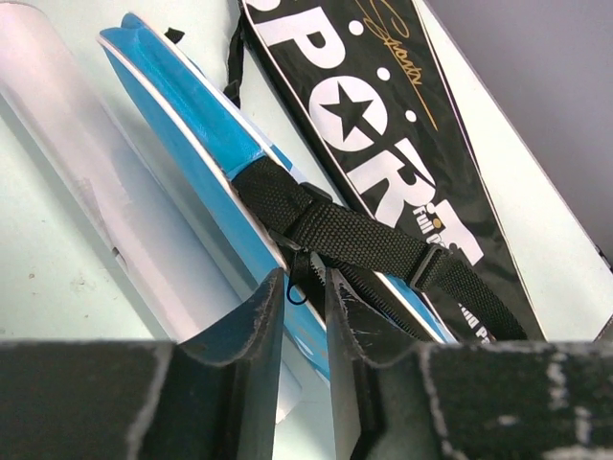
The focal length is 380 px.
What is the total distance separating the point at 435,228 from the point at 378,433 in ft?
1.331

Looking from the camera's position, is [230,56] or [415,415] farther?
[230,56]

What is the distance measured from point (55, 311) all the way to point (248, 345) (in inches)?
12.16

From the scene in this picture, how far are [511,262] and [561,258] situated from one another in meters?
0.101

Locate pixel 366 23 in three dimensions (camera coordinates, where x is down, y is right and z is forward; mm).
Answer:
(-266, 72, 471)

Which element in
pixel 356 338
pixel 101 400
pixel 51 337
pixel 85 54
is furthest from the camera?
pixel 85 54

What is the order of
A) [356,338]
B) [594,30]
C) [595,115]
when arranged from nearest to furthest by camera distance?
[356,338], [594,30], [595,115]

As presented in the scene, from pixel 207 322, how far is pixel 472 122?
0.426 meters

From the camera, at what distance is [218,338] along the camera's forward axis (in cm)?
8.0

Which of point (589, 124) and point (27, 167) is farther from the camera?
point (589, 124)

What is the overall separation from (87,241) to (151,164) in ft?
0.295

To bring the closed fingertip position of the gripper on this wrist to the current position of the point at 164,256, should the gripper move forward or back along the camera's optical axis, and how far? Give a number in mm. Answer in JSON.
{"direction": "forward", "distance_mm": 150}

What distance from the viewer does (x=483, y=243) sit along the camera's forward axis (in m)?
0.460

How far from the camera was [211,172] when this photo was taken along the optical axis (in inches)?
5.91

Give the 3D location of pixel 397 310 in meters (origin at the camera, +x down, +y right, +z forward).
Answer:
(0.034, 0.038, 0.164)

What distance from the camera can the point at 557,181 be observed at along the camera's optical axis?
58.6 cm

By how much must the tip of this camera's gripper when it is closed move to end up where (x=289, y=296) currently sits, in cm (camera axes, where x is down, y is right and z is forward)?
(1.0, -0.7, 1.3)

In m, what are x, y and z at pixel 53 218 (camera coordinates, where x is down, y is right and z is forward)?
(-0.013, -0.223, 0.322)

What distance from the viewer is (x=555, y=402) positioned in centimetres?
3.1

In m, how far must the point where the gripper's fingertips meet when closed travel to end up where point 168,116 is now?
0.086

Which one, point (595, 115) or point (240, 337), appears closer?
point (240, 337)

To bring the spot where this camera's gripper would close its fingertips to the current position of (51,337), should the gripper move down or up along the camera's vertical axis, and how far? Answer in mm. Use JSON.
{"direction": "down", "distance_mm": 68}

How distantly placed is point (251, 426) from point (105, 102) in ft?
1.234

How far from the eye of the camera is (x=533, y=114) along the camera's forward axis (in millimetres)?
560

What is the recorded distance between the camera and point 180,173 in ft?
1.188

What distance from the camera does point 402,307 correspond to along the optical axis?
0.164 metres

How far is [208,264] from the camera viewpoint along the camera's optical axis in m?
0.318
